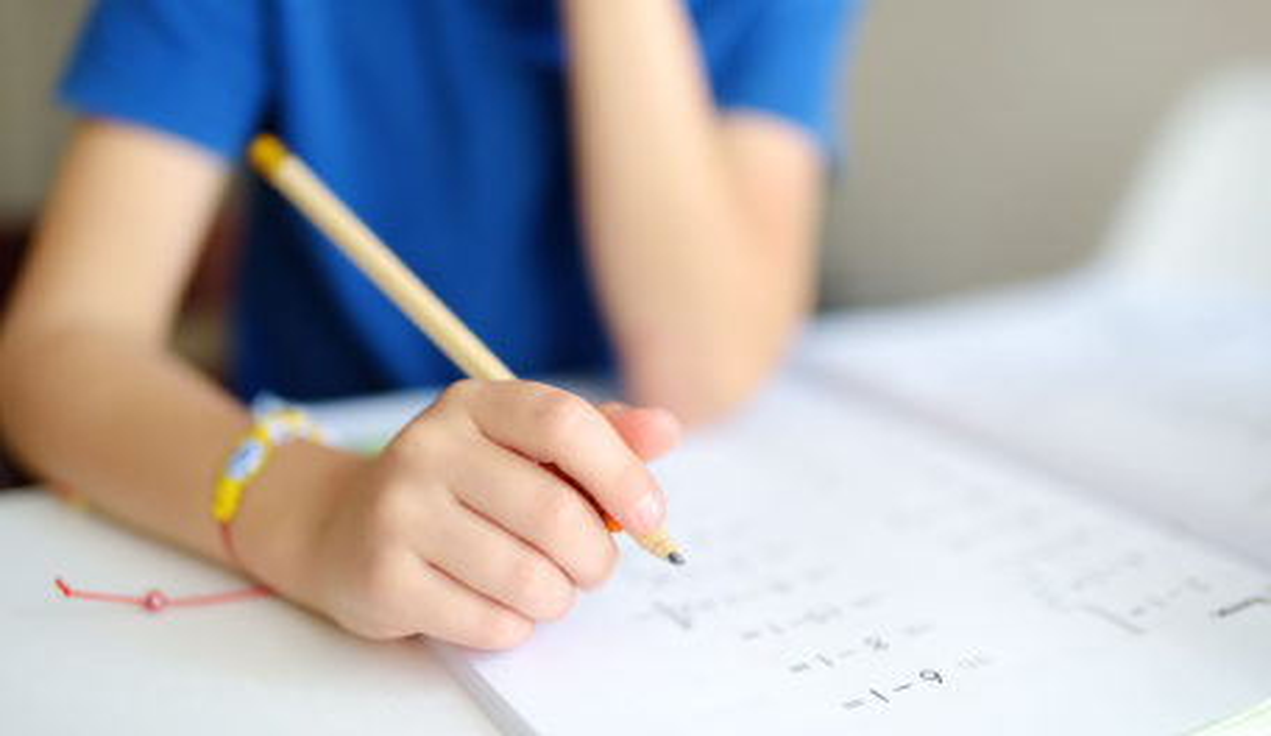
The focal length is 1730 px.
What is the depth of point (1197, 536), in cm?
52.2
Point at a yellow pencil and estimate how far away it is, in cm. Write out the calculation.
Location: (397, 280)
Edges: (257, 140), (681, 564)
Span in the image = sqrt((681 - 257)^2 + (564 - 140)^2) = 600 px
Actual span: about 16.5 cm
Depth = focal length * actual span / span in the image = 1730 * 16.5 / 600 = 47.6 cm
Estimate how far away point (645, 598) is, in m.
0.47
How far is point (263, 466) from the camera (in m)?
0.47
